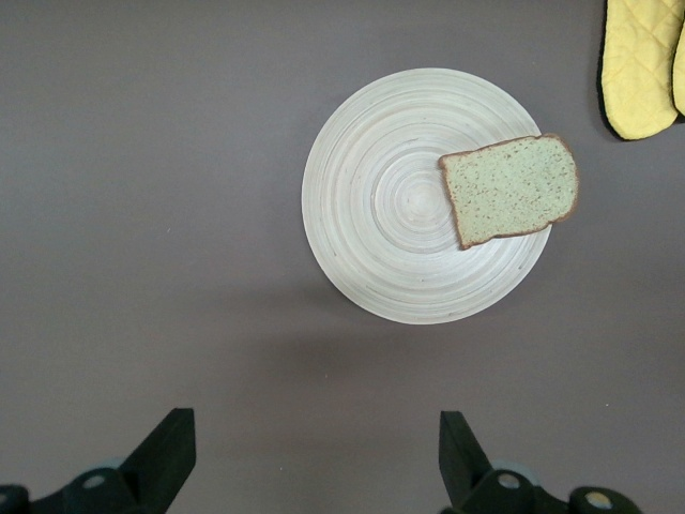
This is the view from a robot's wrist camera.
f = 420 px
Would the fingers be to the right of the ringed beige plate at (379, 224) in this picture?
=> Nope
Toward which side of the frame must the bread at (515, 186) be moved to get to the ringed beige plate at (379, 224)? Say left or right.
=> Left
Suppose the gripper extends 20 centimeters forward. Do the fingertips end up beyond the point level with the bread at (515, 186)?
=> Nope
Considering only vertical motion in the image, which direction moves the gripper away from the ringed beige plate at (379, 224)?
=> Down
